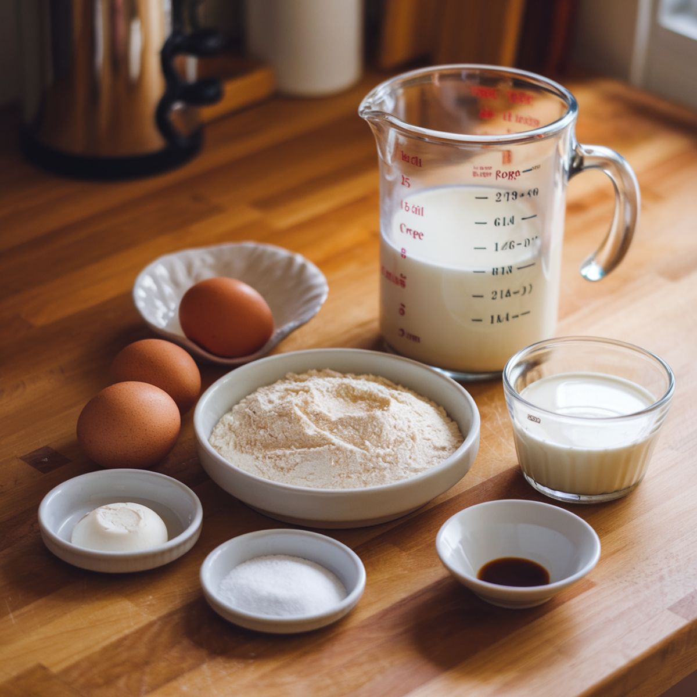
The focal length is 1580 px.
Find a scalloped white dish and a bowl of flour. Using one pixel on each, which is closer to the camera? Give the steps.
Scalloped white dish: pixel (240, 264), depth ≈ 97.5 cm
Bowl of flour: pixel (336, 436), depth ≈ 80.2 cm
Depths: 80.2 < 97.5
Closer: bowl of flour
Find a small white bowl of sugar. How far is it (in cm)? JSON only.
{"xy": [283, 579], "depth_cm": 74.1}
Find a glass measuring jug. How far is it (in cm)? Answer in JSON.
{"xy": [481, 209], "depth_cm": 86.0}
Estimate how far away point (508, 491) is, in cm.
82.0
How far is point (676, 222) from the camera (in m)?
1.080
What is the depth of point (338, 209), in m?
1.103
